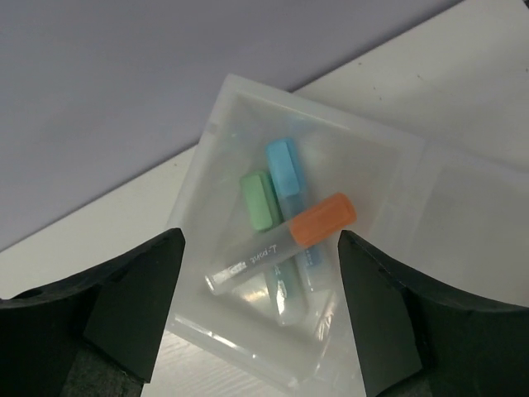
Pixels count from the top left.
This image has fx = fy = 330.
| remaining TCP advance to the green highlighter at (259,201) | 7.3 cm |
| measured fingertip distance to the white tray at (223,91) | 9.6 cm |
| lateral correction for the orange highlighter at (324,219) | right |
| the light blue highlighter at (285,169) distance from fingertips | 10.2 cm |
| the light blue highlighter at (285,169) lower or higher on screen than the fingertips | higher |
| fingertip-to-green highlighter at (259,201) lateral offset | left 0.4 cm |
